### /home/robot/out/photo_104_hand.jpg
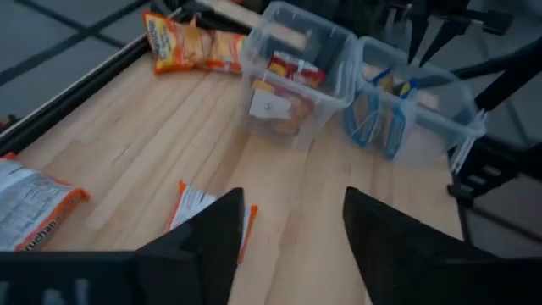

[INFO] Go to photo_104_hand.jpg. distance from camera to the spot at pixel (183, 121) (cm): 49.6
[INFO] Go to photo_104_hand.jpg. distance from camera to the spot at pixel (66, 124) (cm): 42.4
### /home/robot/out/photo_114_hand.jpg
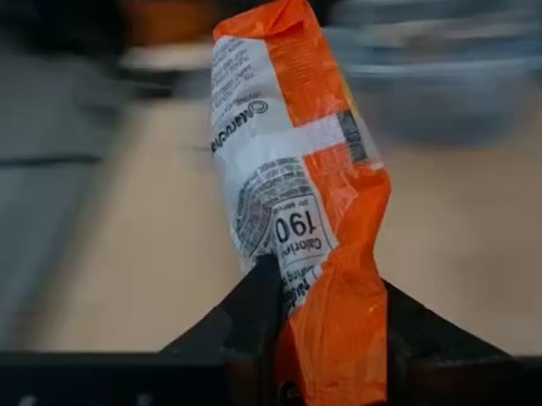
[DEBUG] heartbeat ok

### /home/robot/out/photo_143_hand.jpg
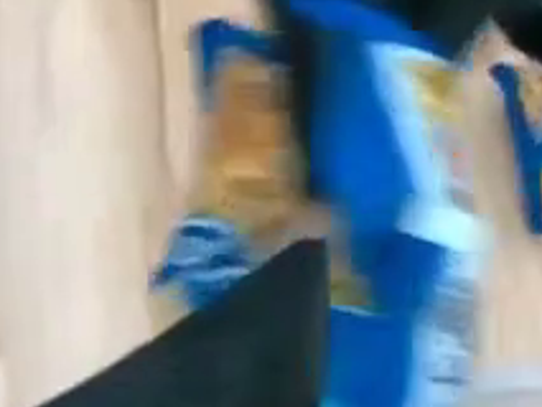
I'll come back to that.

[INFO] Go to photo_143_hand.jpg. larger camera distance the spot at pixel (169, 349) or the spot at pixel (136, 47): spot at pixel (136, 47)
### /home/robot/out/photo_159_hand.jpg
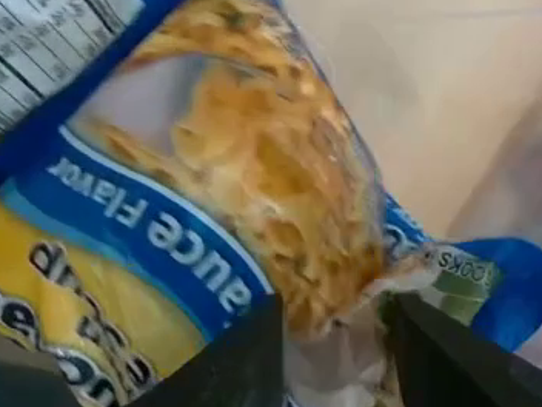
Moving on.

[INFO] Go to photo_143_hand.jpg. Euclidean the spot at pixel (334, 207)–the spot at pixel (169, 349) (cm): 8.7
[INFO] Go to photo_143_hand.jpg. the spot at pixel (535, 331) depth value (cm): 49.7
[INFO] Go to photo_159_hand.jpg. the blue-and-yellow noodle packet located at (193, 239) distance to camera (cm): 10.3
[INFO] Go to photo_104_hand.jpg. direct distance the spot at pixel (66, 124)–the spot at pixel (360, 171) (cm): 52.1
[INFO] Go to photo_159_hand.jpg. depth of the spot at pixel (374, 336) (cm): 10.5
